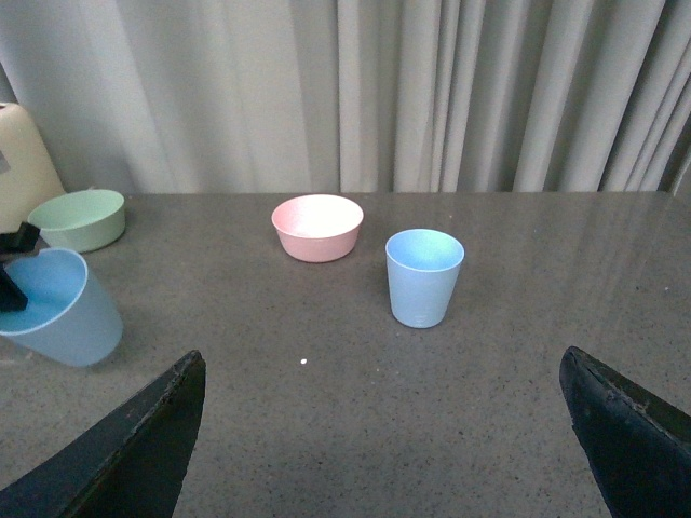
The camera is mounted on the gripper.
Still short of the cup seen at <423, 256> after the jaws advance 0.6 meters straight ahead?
No.
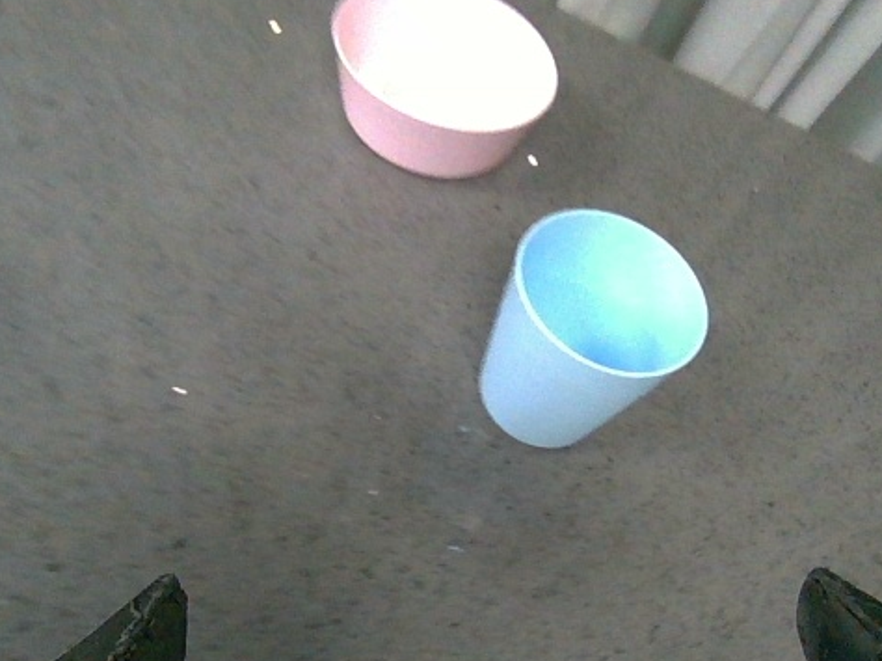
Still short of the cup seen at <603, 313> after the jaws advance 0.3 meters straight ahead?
No.
